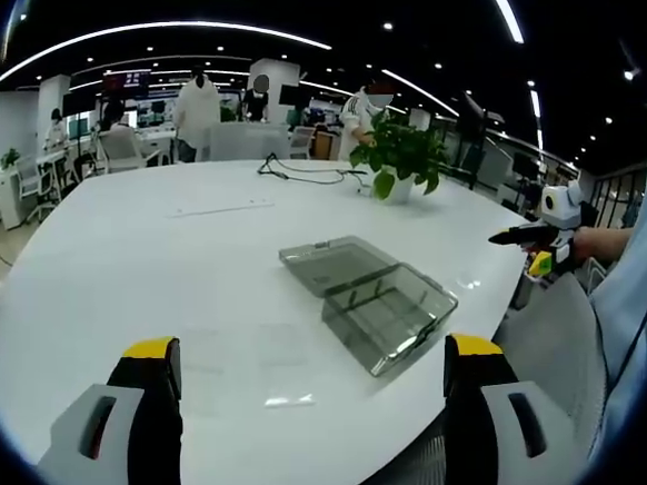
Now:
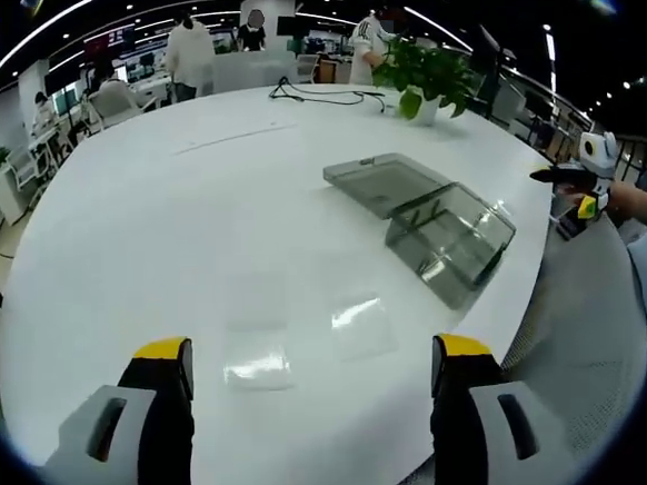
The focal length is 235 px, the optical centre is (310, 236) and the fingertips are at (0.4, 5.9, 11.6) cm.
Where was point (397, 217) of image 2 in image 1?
[329, 298]
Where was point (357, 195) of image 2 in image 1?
[301, 276]
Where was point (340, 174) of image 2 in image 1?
[293, 256]
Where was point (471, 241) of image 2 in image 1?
[413, 317]
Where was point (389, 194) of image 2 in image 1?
[332, 275]
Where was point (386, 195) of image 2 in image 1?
[329, 276]
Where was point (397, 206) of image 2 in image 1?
[329, 288]
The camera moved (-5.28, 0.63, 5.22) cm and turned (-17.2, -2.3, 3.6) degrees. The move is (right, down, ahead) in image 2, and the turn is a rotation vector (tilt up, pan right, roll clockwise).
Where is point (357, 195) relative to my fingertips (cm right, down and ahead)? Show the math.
Match in image 1: (301, 276)
Lens distortion: small
Corrected for the turn = (301, 276) rotated by (17.2, 2.3, -3.6) degrees = (311, 205)
Disparity in x = 311 - 357 = -46 px
Pixels from centre = 311 - 310 = 1 px
Depth = (focal length · move right - pixels from centre · move ahead) / disparity = (235 · (-5.28) - 1 · 5.22) / (-46) = (-1240.8 - 5.22) / (-46) = -1246.02 / (-46) = 27.1 cm
Right of the camera ≈ 5.6 cm
Down from the camera ≈ -4.9 cm
From the fingertips = (right, down, depth) - fingertips = (5.6, -4.9, 27.1) - (0.4, 5.9, 11.6) = (5.2, -10.8, 15.5) cm
Between the fingers? no
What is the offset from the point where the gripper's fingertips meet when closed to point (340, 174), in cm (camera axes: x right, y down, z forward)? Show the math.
Match in image 1: (293, 256)
Lens distortion: small
Corrected for the turn = (293, 256) rotated by (17.2, 2.3, -3.6) degrees = (301, 185)
Disparity in x = 301 - 340 = -39 px
Pixels from centre = 301 - 310 = -9 px
Depth = (focal length · move right - pixels from centre · move ahead) / disparity = (235 · (-5.28) - (-9) · 5.22) / (-39) = (-1240.8 - (-46.98)) / (-39) = -1193.82 / (-39) = 30.6 cm
Right of the camera ≈ 4.1 cm
Down from the camera ≈ -8.4 cm
From the fingertips = (right, down, depth) - fingertips = (4.1, -8.4, 30.6) - (0.4, 5.9, 11.6) = (3.7, -14.3, 19.0) cm
Between the fingers? no
